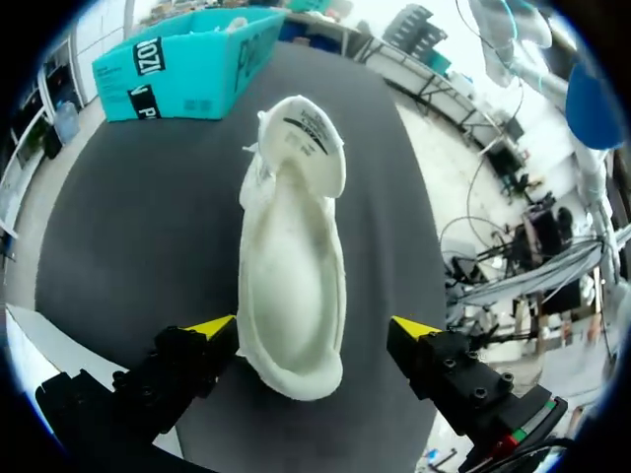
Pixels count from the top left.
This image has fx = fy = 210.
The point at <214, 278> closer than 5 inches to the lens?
no
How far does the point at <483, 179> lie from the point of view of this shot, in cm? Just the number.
239.0
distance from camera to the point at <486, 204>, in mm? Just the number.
2120
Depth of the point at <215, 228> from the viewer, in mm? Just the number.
217
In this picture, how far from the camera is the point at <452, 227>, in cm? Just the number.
158.6
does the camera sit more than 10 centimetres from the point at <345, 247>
yes
